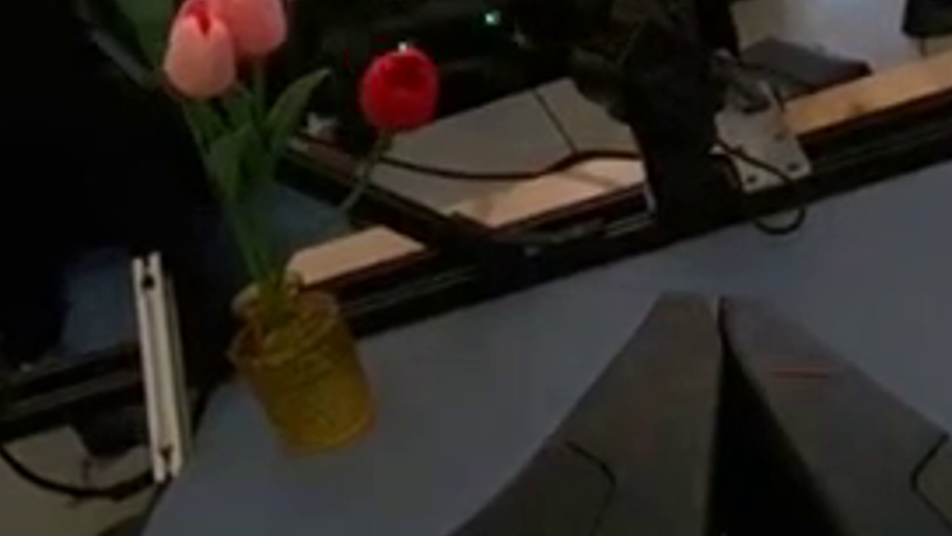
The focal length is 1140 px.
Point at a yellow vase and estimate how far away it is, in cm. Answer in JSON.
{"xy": [295, 352], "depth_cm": 66.9}
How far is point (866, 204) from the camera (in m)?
0.760
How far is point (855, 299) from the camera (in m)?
0.666
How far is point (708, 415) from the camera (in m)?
0.078
